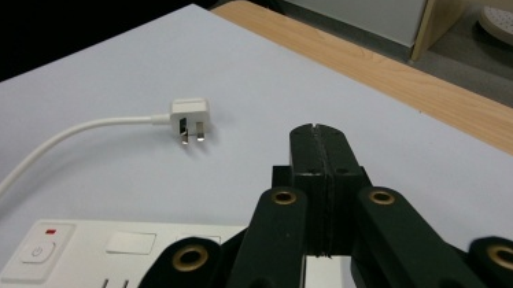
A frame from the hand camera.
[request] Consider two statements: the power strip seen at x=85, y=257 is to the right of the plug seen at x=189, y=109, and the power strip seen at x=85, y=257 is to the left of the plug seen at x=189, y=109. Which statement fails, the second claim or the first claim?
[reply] The first claim
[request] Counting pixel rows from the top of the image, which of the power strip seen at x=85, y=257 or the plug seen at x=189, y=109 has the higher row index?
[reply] The power strip
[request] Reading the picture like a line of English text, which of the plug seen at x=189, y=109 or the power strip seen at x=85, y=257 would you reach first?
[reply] The power strip
